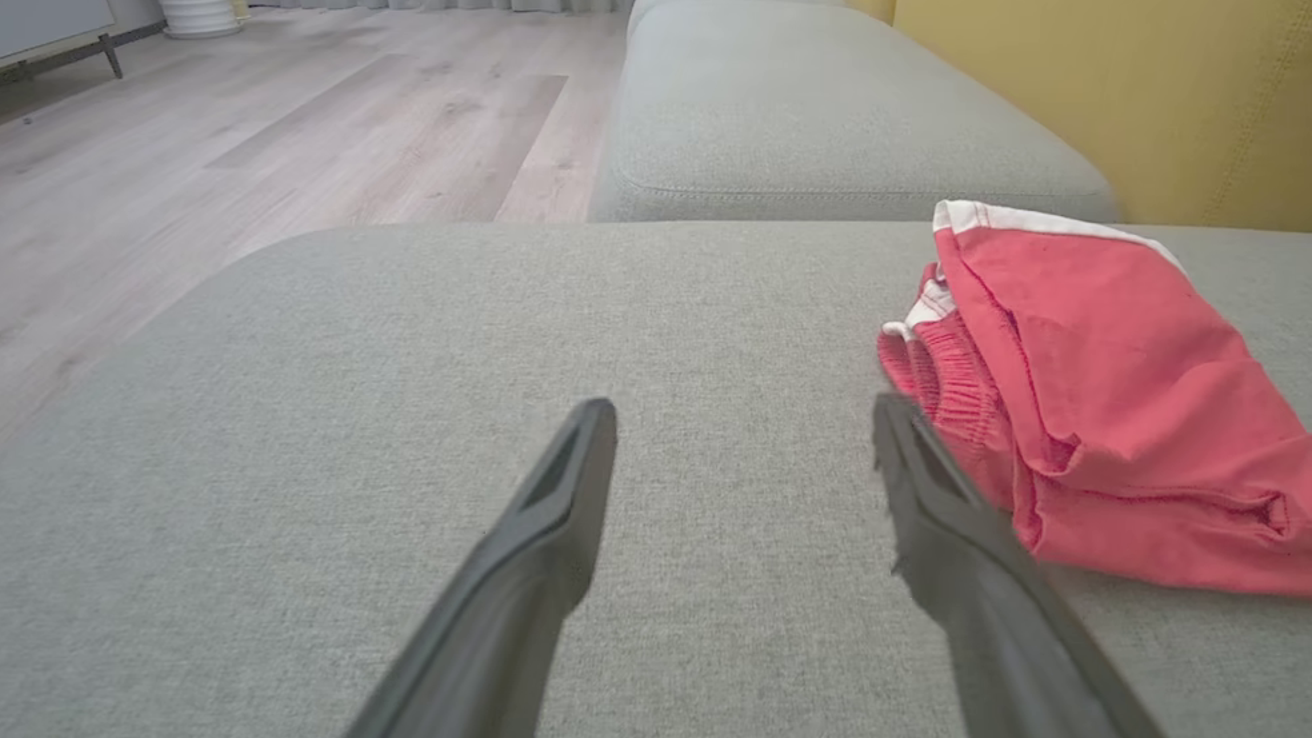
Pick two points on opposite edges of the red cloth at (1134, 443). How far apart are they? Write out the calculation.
Physical size ≈ 19.1 cm
Edge pixels: (941, 204), (1255, 592)
Size in pixels = √((1255 - 941)² + (592 - 204)²) = 499 px
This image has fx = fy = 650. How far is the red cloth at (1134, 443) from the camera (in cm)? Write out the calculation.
Depth = focal length · physical size / size in pixels = 650 · 19.1 / 499 = 24.9 cm
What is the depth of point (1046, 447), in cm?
21.6
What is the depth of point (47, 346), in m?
0.913
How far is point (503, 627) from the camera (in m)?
0.067
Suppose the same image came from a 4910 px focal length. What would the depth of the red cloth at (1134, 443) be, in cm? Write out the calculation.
Depth = focal length · physical size / size in pixels = 4910 · 19.1 / 499 = 187.9 cm
